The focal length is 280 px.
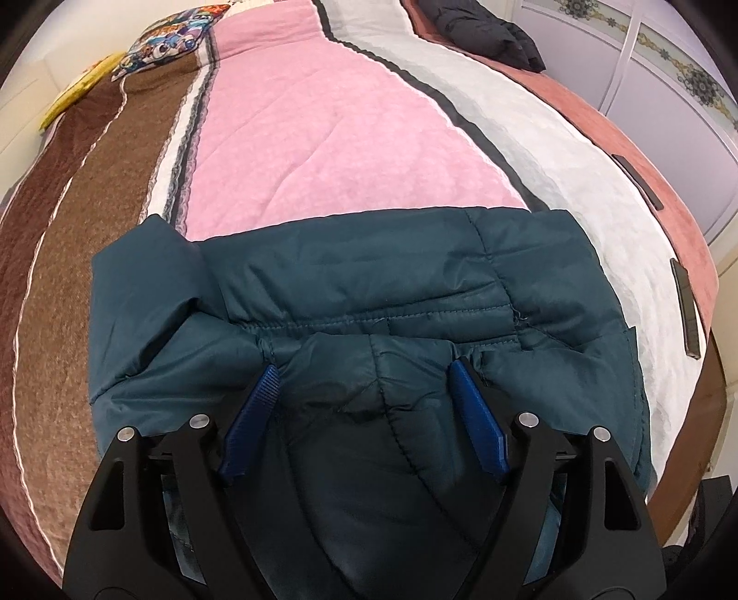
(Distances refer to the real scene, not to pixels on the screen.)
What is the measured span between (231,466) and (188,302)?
100mm

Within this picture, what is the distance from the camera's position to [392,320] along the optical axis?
150 mm

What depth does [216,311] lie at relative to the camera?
0.469ft

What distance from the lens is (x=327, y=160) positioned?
0.252 metres

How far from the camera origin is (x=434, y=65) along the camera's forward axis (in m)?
0.442

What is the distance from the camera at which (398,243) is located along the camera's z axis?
0.520ft

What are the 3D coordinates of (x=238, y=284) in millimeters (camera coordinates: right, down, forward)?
(-74, -8, 153)

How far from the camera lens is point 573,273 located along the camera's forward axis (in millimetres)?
142

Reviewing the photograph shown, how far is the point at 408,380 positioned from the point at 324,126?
291 millimetres

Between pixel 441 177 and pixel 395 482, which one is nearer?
pixel 395 482

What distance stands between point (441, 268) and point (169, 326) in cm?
15.1

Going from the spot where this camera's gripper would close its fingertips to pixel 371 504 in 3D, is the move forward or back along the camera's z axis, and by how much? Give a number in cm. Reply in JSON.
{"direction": "back", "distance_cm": 2.6}

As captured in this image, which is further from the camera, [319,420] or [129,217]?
[129,217]

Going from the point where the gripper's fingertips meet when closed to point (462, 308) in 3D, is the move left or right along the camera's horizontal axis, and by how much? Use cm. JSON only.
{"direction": "right", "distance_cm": 5.4}

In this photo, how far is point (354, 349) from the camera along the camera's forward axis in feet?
0.456

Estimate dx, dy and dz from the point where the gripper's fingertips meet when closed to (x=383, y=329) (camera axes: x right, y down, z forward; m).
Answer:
(0.010, -0.018, 0.018)

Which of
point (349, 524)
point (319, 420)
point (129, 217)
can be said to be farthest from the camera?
point (129, 217)

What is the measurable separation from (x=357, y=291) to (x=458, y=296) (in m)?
0.055

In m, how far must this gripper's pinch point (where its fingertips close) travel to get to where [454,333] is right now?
0.053

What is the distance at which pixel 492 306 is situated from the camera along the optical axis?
14.8 cm

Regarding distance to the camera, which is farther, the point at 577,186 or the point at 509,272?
the point at 577,186

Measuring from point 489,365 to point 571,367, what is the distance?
0.051 meters

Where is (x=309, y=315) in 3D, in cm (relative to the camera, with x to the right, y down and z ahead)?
(-3.0, 0.9, 15.0)

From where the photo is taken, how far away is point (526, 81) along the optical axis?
1.560ft

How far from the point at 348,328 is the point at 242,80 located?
56.1 centimetres

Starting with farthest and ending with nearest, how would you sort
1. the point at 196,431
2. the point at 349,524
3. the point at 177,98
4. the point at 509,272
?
the point at 177,98, the point at 509,272, the point at 349,524, the point at 196,431

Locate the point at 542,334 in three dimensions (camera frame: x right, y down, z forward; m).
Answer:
(0.105, 0.022, 0.143)
